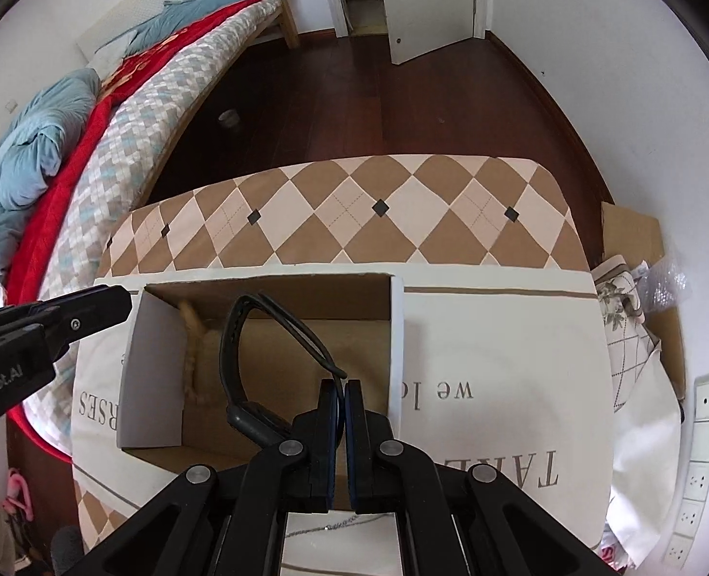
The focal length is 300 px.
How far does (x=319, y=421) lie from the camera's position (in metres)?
0.090

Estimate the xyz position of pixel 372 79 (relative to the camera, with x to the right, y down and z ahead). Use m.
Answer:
(0.092, -0.945, 1.105)

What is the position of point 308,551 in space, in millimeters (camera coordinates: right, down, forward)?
(-32, 193, 154)

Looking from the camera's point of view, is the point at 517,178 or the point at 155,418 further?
the point at 517,178

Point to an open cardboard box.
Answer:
(154,371)

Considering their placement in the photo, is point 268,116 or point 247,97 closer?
point 268,116

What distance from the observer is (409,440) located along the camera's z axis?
18.2cm

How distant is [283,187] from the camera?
28.2cm

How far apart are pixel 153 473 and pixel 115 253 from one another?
27.5 centimetres

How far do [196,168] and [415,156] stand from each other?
1.073m

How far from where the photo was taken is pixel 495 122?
917 millimetres

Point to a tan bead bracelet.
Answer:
[191,351]

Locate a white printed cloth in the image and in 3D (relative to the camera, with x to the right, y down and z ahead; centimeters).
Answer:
[497, 351], at (10.5, 4.5, 19.7)

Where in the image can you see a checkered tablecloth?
[342, 211]

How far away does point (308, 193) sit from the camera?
0.274 metres

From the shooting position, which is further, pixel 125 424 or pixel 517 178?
pixel 517 178

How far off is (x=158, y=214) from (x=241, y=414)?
12.24 inches

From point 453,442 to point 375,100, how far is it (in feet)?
3.963

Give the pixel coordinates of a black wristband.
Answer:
[233, 351]

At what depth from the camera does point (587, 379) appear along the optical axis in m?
0.176

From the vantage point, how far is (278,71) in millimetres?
1273

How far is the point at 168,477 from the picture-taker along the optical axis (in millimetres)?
184
